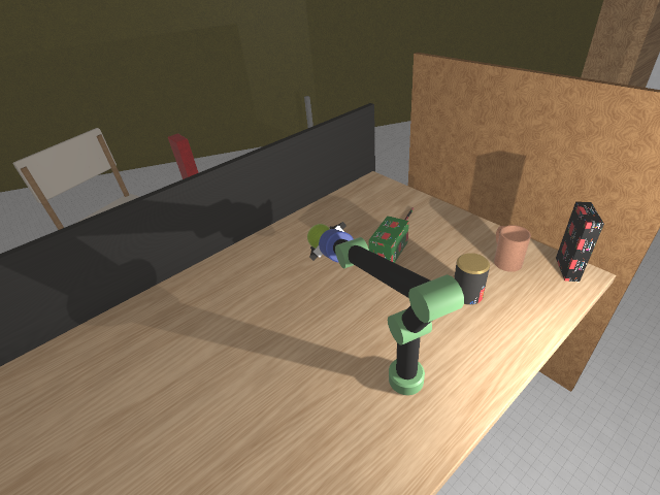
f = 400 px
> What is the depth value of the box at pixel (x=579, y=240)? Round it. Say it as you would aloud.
ninety-three centimetres
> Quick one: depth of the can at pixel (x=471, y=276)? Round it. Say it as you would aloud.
ninety-one centimetres
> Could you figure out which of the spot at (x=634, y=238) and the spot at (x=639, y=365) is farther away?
the spot at (x=639, y=365)
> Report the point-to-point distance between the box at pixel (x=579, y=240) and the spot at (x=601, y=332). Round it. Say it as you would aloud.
sixty-five centimetres
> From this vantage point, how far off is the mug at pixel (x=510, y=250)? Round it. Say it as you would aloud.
one hundred centimetres
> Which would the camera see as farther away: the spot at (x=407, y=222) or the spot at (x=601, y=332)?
the spot at (x=601, y=332)
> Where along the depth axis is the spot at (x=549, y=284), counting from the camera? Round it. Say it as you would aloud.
one hundred centimetres
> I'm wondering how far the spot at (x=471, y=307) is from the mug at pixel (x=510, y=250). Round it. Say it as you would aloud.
nineteen centimetres
